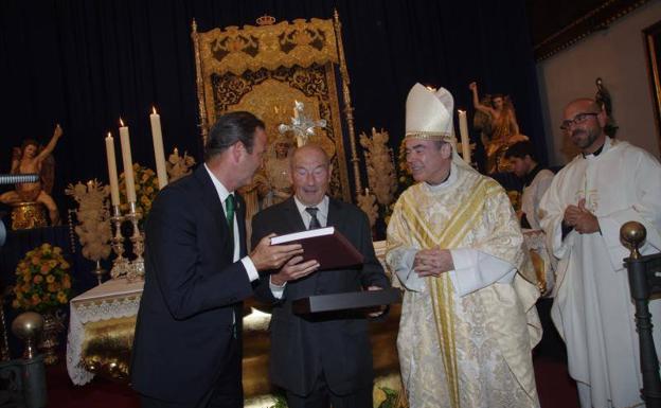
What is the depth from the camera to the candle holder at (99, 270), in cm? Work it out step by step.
Edges: (95, 260), (102, 282)
Real size across the view ~ 19.4 cm
Size in pixels = sqrt((102 - 95)**2 + (282 - 260)**2) = 23 px
Focal length ~ 590 px
Depth = focal length * real size / size in pixels = 590 * 19.4 / 23 = 497.7 cm
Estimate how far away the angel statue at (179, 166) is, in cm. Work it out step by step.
Edges: (175, 147), (175, 180)
Real size across the view ~ 31.6 cm
Size in pixels = 180 - 147 = 33 px
Depth = focal length * real size / size in pixels = 590 * 31.6 / 33 = 565.0 cm
